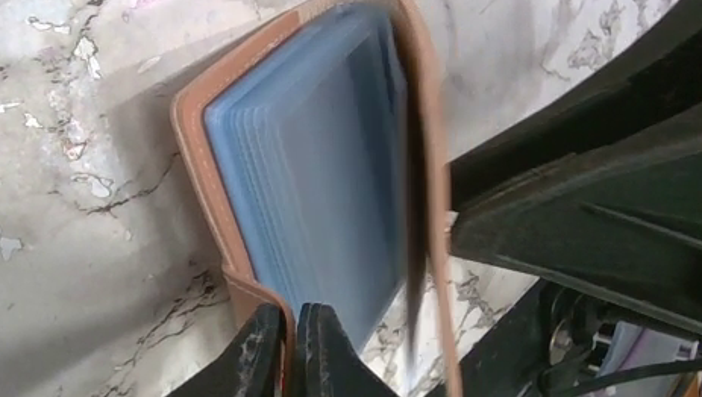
The depth of pixel (531,135) is 19 cm.
The depth of pixel (666,153) is 16 cm.
The depth of pixel (499,393) is 35 cm.
The depth of pixel (699,64) is 18 cm.
The depth of pixel (263,190) is 15 cm.
The depth of pixel (636,196) is 17 cm.
Along the camera's viewing axis, pixel (396,81) is 18 cm out.
